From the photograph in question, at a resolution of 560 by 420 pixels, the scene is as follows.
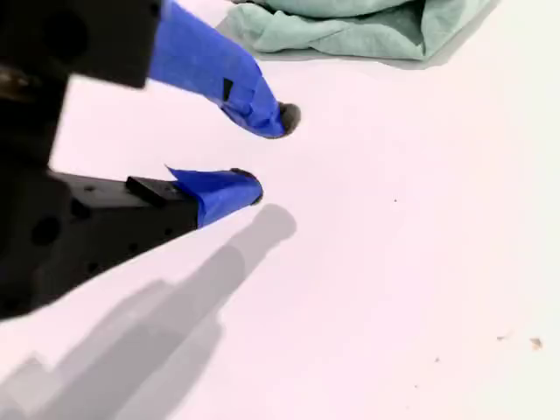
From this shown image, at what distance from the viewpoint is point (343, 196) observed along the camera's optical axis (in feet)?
0.527

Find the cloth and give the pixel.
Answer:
[350,22]

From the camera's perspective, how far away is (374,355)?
4.48 inches

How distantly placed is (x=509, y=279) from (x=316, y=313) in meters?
0.062

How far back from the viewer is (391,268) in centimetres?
13.1

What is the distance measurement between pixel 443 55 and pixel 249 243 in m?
0.155

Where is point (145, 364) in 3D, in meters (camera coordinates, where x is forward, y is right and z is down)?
(0.135, -0.054, 0.063)

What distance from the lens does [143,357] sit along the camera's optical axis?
137 mm

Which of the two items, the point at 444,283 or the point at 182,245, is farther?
the point at 182,245

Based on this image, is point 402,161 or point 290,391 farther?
point 402,161

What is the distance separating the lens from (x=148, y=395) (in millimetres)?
127

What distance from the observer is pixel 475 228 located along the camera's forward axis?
13.2 cm

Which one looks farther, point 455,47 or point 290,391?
point 455,47

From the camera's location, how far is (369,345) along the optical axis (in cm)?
11.6

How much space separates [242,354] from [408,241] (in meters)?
0.071

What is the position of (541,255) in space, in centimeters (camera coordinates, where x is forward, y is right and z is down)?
(12.0, 7.5, 1.8)

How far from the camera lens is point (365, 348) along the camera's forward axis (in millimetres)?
116

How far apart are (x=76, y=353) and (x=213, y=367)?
0.196 ft
